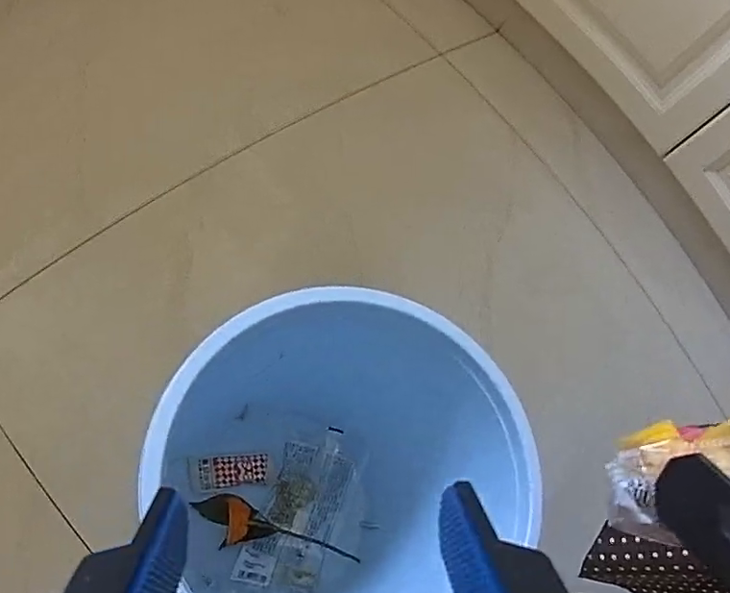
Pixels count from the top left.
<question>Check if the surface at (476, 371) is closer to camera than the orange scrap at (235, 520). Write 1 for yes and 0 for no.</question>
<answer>1</answer>
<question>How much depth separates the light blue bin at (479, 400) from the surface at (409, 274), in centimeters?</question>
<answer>30.5</answer>
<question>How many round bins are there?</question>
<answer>There is one round bin.</answer>
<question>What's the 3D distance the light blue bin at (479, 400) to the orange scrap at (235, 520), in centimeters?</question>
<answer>25.2</answer>
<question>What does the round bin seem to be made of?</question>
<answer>Smooth plastic</answer>
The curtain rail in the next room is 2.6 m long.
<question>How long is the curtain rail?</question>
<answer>The curtain rail is 2.6 m long.</answer>
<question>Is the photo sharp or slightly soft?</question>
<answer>Slightly soft</answer>
